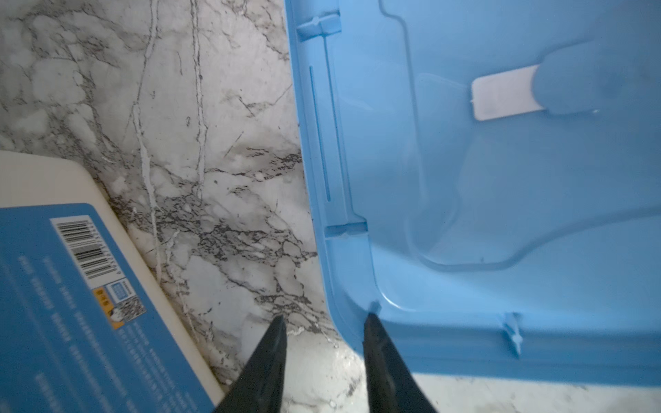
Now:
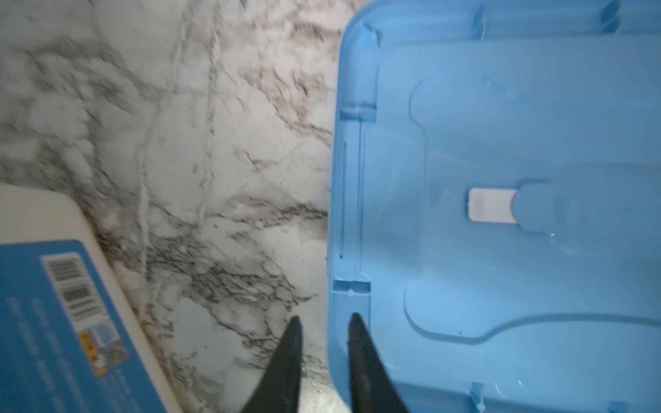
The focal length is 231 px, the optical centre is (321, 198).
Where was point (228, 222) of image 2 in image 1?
[228, 176]
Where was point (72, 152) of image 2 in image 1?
[75, 119]
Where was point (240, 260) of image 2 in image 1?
[244, 216]
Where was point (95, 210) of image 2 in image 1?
[104, 175]
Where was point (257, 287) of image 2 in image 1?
[263, 243]
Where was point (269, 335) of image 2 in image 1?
[279, 291]
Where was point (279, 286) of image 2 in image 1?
[285, 241]
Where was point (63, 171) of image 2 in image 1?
[71, 139]
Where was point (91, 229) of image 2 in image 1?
[102, 194]
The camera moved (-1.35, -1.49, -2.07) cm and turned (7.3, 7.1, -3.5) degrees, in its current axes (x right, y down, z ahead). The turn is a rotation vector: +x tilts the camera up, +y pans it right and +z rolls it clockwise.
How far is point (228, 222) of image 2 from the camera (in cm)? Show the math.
In image 1: (228, 176)
Lens distortion: small
With the camera's turn undone = (228, 176) rotated by (-7.3, -7.1, 3.5) degrees = (194, 198)
Shift in x = 194 − 228 = -34 px
Pixels from centre = 194 − 321 = -127 px
Depth = (focal length × move right − pixels from centre × move ahead) ÷ shift = (231 × (-1.35) − (-127) × (-2.07)) ÷ (-34) = (-311.85 − 262.89) ÷ (-34) = -574.74 ÷ (-34) = 16.9 cm
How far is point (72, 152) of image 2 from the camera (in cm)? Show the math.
In image 1: (75, 119)
Lens distortion: small
With the camera's turn undone = (75, 119) rotated by (-7.3, -7.1, 3.5) degrees = (23, 124)
Shift in x = 23 − 72 = -49 px
Pixels from centre = 23 − 321 = -298 px
Depth = (focal length × move right − pixels from centre × move ahead) ÷ shift = (231 × (-1.35) − (-298) × (-2.07)) ÷ (-49) = (-311.85 − 616.86) ÷ (-49) = -928.71 ÷ (-49) = 19.0 cm
